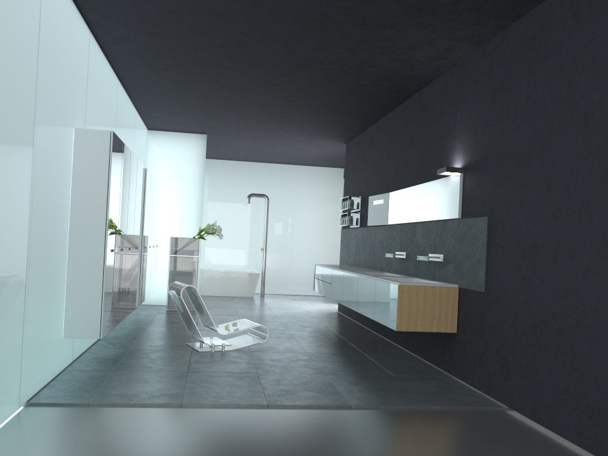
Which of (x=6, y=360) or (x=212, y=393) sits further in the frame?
(x=212, y=393)

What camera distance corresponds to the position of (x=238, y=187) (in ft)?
54.7

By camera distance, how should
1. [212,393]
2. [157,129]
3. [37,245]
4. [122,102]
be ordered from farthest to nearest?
1. [157,129]
2. [122,102]
3. [212,393]
4. [37,245]

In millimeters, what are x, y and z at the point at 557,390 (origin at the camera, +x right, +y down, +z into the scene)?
(2093, 1345, 4822)

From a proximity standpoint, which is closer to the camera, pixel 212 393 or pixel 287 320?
pixel 212 393

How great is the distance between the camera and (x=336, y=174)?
56.2 feet

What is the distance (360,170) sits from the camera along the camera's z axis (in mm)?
11772

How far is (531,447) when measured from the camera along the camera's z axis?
4.51m

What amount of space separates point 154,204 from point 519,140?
280 inches

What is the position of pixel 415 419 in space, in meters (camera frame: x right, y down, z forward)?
(0.98, 1.68, 5.09)

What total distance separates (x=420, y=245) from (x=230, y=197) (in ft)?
30.8

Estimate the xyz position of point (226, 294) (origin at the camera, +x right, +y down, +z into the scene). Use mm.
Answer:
(-2064, 1760, 15388)

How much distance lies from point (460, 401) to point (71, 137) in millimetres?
4777

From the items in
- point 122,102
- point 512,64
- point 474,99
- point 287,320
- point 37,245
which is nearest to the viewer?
point 37,245

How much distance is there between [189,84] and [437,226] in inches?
167

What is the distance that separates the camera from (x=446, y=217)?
723cm

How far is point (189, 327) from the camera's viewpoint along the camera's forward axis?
790 cm

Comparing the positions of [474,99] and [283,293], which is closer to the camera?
[474,99]

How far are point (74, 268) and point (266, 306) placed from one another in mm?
7530

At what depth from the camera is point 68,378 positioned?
5810mm

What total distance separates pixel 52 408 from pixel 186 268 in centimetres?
707

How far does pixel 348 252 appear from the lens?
1237 centimetres

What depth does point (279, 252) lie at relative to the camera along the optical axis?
16829 millimetres
